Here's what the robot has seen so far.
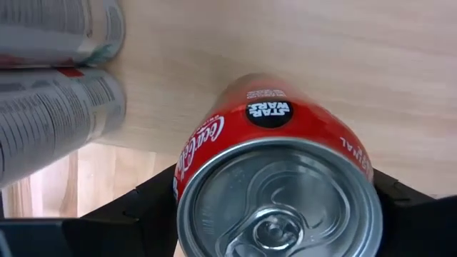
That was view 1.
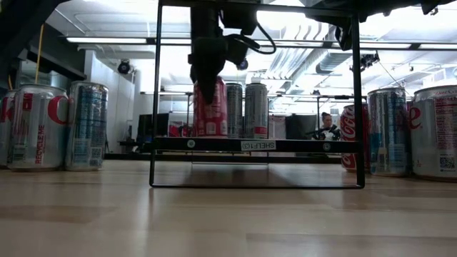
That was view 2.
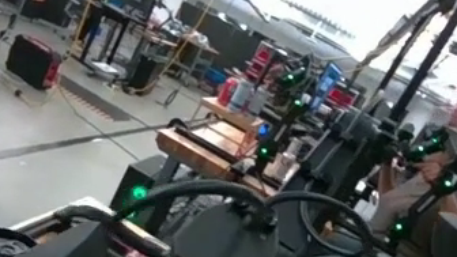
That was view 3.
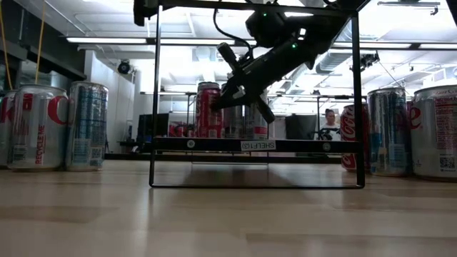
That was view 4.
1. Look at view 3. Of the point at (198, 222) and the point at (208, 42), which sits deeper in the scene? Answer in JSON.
{"value": "point at (208, 42)"}
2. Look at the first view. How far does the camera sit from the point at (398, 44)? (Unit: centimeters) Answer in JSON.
{"value_cm": 15.8}
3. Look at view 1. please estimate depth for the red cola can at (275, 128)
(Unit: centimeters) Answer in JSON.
{"value_cm": 6.4}
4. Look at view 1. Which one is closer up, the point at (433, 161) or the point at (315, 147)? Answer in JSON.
{"value": "point at (315, 147)"}
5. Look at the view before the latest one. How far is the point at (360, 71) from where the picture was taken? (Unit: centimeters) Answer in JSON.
{"value_cm": 501.1}
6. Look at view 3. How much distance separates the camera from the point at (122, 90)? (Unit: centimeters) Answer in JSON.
{"value_cm": 565.9}
